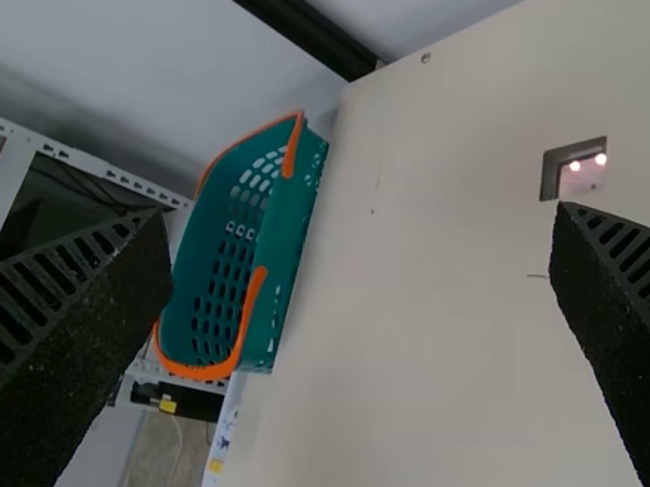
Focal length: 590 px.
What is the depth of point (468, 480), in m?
0.465
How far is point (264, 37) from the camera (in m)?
0.863
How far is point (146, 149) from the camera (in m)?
1.359
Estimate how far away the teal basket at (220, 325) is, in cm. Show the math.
True size ≈ 38.3 cm
Edge pixels: (206, 379), (270, 125)
Size in pixels = √((270 − 206)² + (379 − 125)²) = 262 px
Distance from the camera = focal length × true size ÷ size in pixels = 590 × 38.3 ÷ 262 = 86.2 cm
